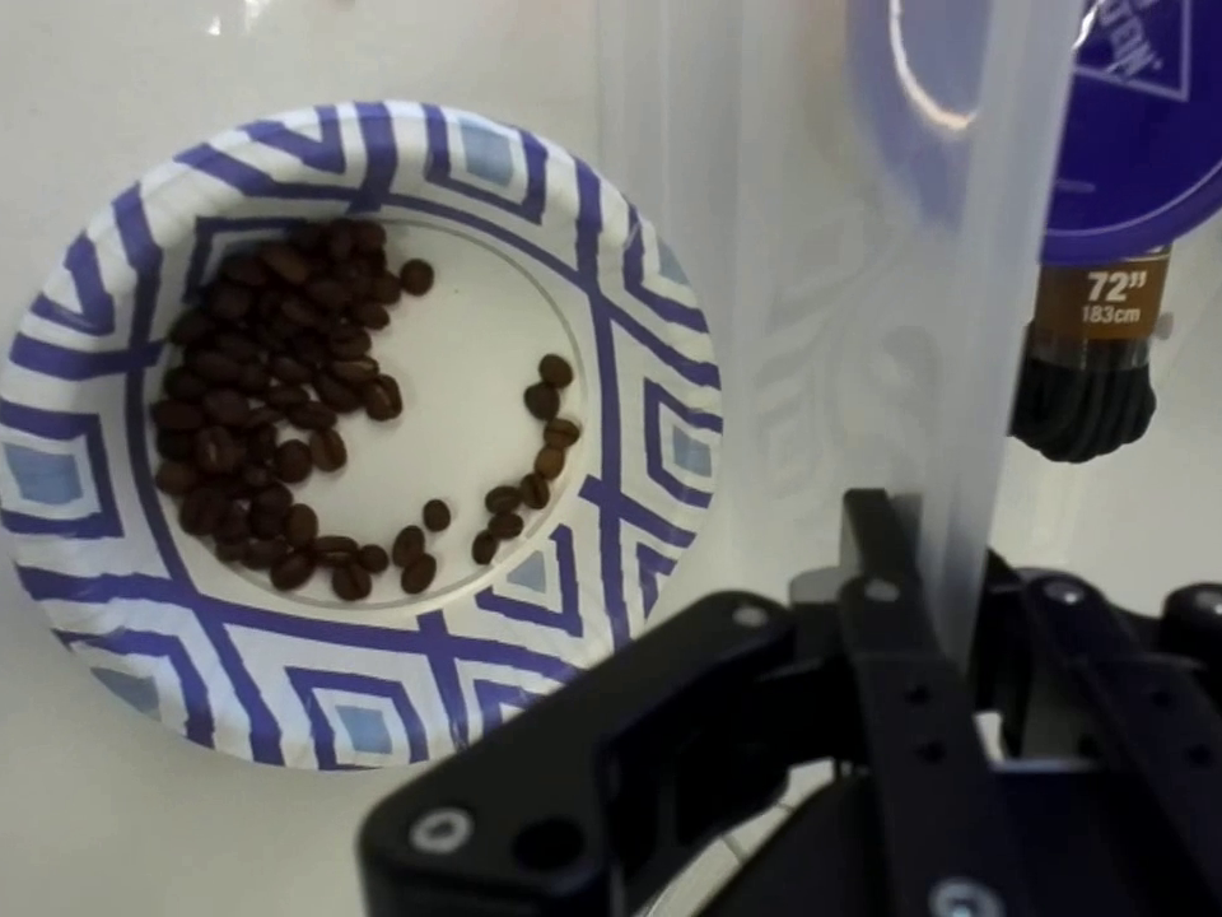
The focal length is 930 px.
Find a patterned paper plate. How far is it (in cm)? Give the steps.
Position in the image: (299, 679)
Opposite edges: (53, 622), (656, 235)
Size in pixels = √((656 - 53)² + (622 - 235)²) = 717 px
Physical size ≈ 13.9 cm
Distance from the camera = focal length · physical size / size in pixels = 930 · 13.9 / 717 = 18.0 cm
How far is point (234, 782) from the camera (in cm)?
24.2
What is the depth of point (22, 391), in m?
0.156
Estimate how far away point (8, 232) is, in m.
0.184
